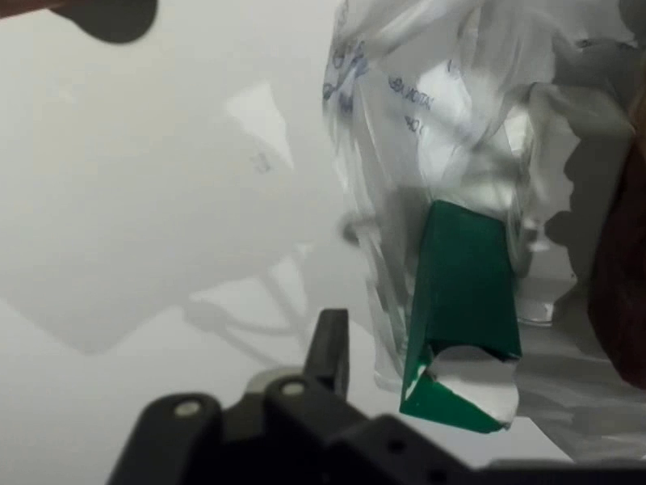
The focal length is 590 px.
I'd like to know the distance between the surface at (11, 308) and the surface at (645, 477). Give it in cm. Return JSON.
Answer:
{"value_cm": 38.3}
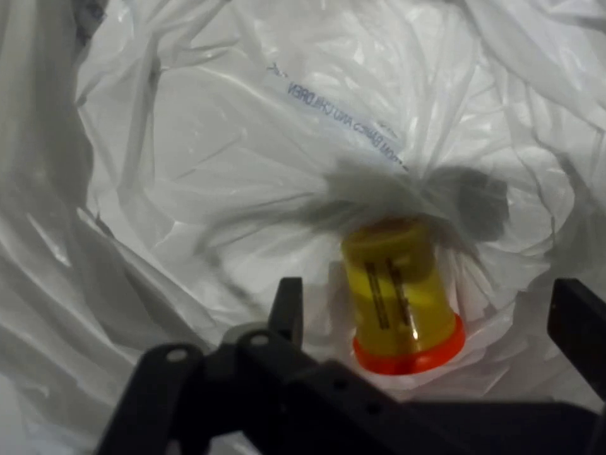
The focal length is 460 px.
I'd like to know the distance between the white plastic bag at (219, 158) and the red-orange lid at (411, 363). Give it in cm. Return JSON.
Answer:
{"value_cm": 12.4}
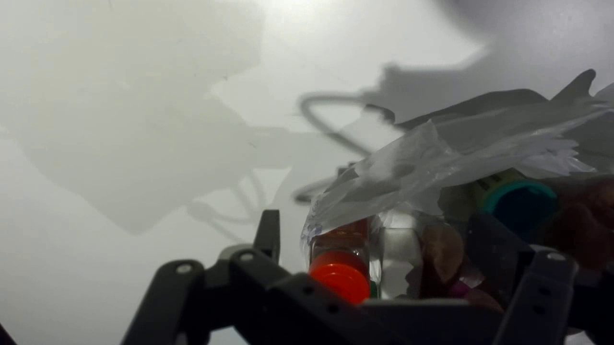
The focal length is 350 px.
I'd like to know the distance between the surface at (87, 20) and the white box at (398, 256). Give it in cm. Return JSON.
Answer:
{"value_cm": 32.9}
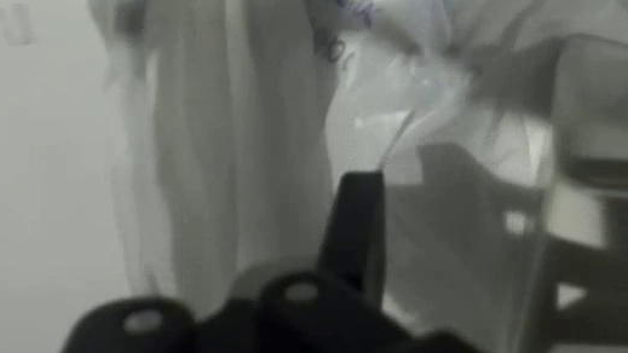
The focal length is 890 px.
I'd like to know the distance between the surface at (496, 225) and the surface at (328, 277). Give it in cm. Return JSON.
Answer:
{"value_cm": 8.6}
